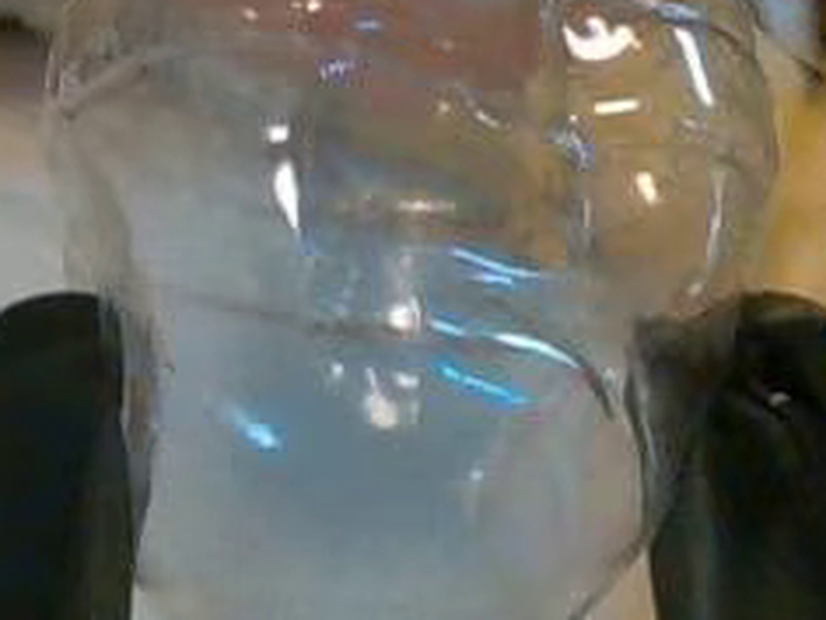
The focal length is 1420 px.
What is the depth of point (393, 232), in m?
0.093
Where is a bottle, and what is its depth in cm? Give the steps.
Location: (411, 124)
Edge pixels: (71, 255), (747, 255)
Span in pixels = 747 - 71 = 676 px
Real span ≈ 4.8 cm
Distance from the camera = focal length × real span / span in pixels = 1420 × 4.8 / 676 = 10.1 cm
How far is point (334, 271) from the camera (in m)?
0.093
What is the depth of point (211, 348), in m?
0.094
